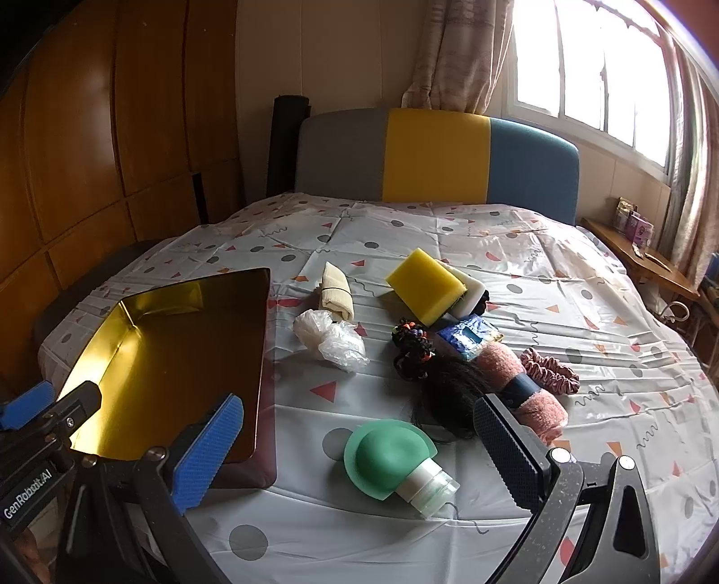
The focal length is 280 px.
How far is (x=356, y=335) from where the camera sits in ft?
0.92

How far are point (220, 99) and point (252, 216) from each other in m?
0.90

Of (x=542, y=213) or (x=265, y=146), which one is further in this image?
(x=265, y=146)

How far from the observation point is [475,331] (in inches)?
11.73

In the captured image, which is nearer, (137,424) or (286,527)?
(286,527)

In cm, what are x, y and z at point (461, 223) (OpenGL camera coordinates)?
(28.3, 24.6, -68.6)

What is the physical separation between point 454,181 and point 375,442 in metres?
0.91

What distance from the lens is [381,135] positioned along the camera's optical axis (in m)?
0.85

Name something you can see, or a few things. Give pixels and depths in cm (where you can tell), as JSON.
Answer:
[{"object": "pink ruffled scrunchie", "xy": [551, 371], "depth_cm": 25.7}, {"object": "pale cap", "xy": [428, 487], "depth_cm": 15.6}, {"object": "yellow sponge block", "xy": [425, 285], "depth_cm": 34.3}, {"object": "blue packet", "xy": [468, 335], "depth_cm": 29.2}, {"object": "crumpled clear plastic bag", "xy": [330, 337]}, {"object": "rolled beige cloth", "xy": [335, 292], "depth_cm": 34.2}]

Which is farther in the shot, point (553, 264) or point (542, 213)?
point (542, 213)

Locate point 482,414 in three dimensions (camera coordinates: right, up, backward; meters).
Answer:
(0.051, -0.041, -0.099)

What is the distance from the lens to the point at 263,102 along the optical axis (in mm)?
1067

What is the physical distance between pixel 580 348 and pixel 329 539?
1.280ft

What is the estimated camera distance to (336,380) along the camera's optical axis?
0.27 m

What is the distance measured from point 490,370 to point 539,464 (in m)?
0.21

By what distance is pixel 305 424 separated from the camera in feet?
0.75

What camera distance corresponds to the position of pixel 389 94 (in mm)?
928

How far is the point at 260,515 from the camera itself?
157mm
